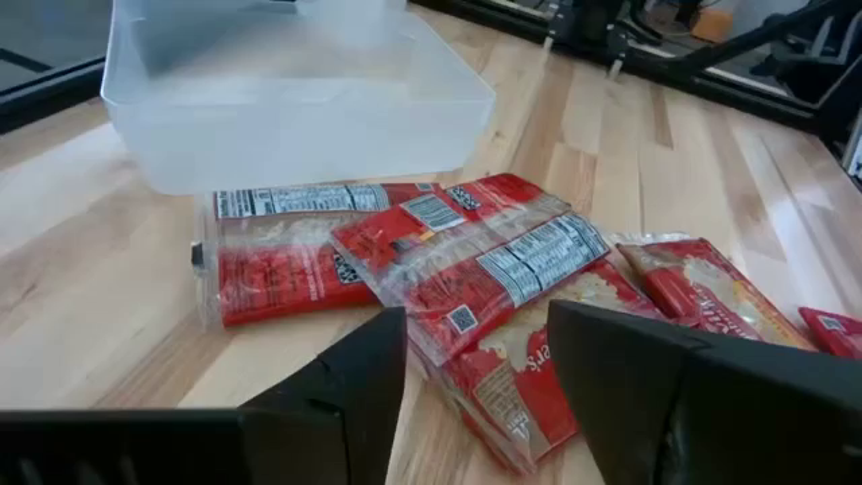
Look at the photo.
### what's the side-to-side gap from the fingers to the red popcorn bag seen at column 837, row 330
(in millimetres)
Right 295 millimetres

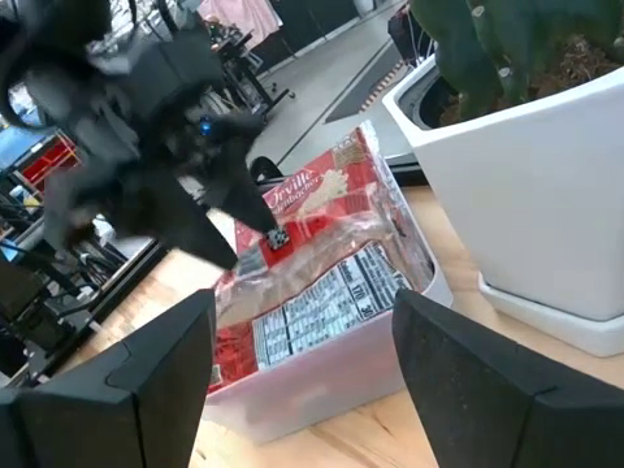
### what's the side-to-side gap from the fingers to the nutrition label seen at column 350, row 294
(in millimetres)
Right 38 millimetres

